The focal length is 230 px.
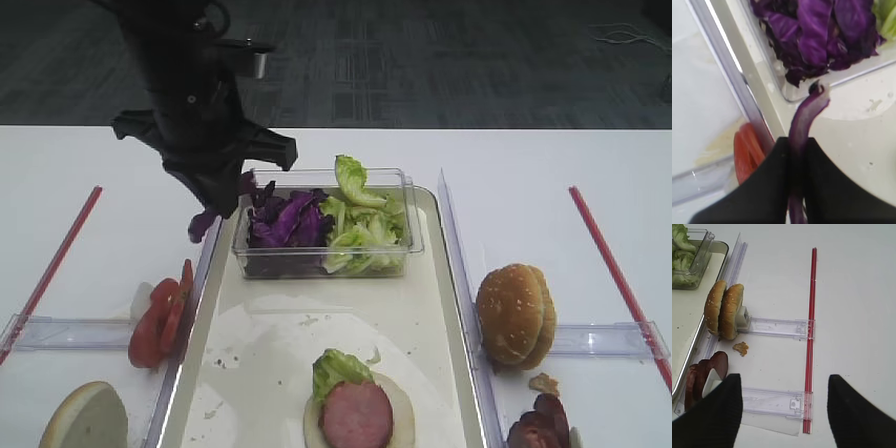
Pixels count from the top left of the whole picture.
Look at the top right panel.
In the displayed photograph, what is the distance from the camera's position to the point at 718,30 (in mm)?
210

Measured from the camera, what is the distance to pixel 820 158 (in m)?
0.093

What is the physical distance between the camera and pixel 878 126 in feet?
0.788

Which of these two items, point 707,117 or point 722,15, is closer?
point 722,15

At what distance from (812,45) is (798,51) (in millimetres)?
12

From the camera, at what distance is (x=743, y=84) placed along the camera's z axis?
0.740ft

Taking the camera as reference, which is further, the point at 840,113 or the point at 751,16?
the point at 840,113

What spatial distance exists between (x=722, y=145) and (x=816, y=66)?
13.1cm

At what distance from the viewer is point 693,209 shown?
27.6 cm

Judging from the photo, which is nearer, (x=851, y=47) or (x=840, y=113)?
(x=851, y=47)

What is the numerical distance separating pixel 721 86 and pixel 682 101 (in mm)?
42

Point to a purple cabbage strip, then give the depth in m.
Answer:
(805, 116), 0.107 m

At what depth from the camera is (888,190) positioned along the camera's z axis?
26.8cm

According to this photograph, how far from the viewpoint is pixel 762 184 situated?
75 mm

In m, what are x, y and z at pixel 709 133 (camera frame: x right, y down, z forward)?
(-0.077, 0.022, 0.244)

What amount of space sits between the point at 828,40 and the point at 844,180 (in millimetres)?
137

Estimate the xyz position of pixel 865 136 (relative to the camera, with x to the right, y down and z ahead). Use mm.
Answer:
(88, 27, 244)

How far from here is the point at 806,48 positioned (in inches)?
7.39

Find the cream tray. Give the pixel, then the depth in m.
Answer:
(869, 135), 0.243 m
